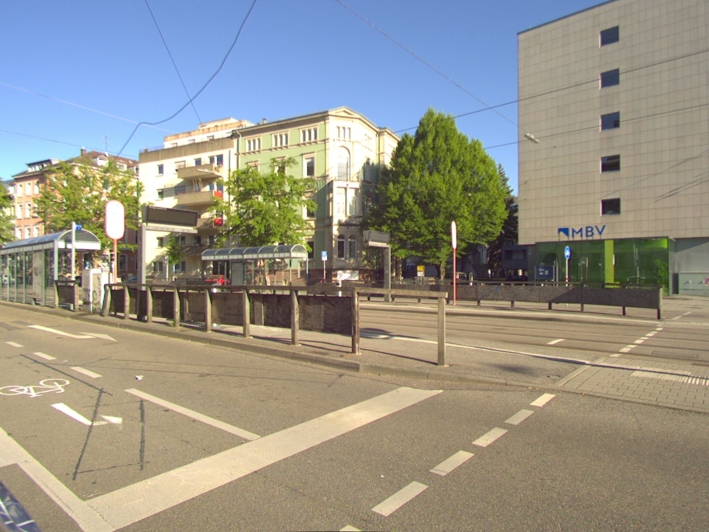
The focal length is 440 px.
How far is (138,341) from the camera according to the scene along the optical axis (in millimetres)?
9345

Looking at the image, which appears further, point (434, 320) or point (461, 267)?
point (461, 267)

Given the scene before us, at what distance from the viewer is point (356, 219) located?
40437mm

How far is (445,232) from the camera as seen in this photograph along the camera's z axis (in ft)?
131

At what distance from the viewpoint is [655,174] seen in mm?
33493

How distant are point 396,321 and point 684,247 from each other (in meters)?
29.3

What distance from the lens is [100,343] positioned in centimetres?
899

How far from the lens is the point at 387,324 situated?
1287cm

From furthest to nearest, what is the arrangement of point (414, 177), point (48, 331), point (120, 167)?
point (120, 167), point (414, 177), point (48, 331)

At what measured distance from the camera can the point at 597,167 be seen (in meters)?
35.9

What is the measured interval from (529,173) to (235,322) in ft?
118

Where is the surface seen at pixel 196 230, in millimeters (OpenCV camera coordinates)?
(-4922, -1063, 13568)

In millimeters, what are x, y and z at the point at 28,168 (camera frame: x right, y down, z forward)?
(-48321, -14038, 63888)

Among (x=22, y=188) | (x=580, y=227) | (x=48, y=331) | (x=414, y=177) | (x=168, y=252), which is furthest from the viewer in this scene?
(x=22, y=188)

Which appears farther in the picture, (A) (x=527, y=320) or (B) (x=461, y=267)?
(B) (x=461, y=267)

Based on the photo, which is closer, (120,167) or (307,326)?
(307,326)

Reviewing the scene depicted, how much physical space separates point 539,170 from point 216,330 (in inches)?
1405

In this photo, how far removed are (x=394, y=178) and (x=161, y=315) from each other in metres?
31.3

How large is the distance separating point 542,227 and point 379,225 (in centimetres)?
1426

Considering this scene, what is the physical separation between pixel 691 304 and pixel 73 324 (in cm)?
2740

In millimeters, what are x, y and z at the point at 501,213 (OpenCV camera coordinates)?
(12712, -4394, 38760)

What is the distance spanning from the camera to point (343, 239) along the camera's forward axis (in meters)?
40.2

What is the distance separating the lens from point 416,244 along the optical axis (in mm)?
37884
